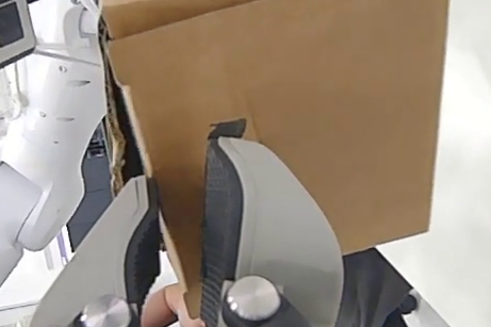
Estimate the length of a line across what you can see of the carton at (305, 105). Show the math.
Real span ≈ 8.7 cm
Edges: (133, 126), (441, 89)
Span in pixels = √((441 − 133)² + (126 − 89)²) = 310 px
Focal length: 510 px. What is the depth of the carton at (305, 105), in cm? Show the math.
Depth = focal length × real span ÷ span in pixels = 510 × 8.7 ÷ 310 = 14.3 cm
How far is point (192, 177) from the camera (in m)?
0.141
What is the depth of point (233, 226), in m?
0.102
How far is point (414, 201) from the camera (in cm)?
15.8
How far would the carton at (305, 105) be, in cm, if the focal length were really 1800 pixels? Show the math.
Depth = focal length × real span ÷ span in pixels = 1800 × 8.7 ÷ 310 = 50.5 cm
